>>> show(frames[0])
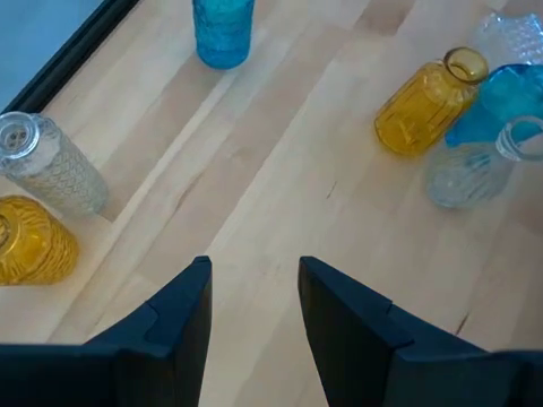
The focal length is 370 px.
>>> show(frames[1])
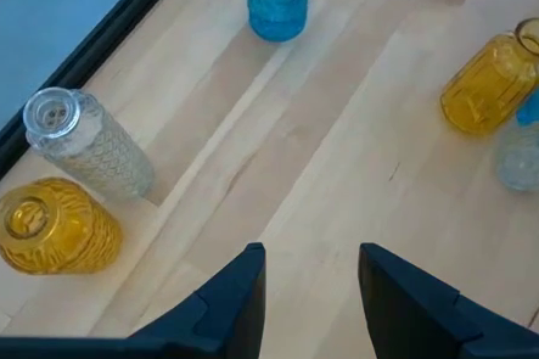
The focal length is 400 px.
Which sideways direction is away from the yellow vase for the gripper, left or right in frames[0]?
Left.
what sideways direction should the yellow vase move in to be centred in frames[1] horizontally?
Left.
